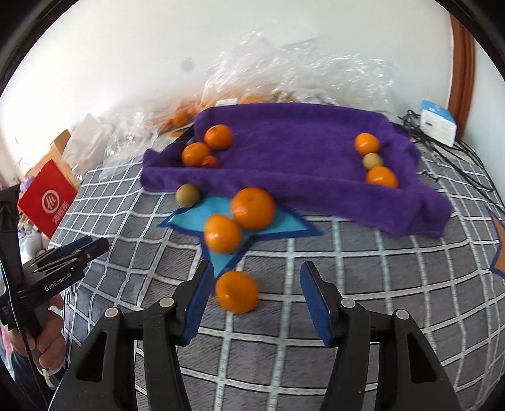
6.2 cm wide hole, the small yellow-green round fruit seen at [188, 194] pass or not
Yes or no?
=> Yes.
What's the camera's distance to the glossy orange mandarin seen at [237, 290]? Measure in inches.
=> 5.0 in.
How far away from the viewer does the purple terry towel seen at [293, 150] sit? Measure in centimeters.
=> 25.2 cm.
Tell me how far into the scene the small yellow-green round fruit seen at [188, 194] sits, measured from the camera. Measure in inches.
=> 8.1 in.
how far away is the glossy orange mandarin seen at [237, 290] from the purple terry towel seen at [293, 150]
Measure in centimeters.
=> 19.7 cm.
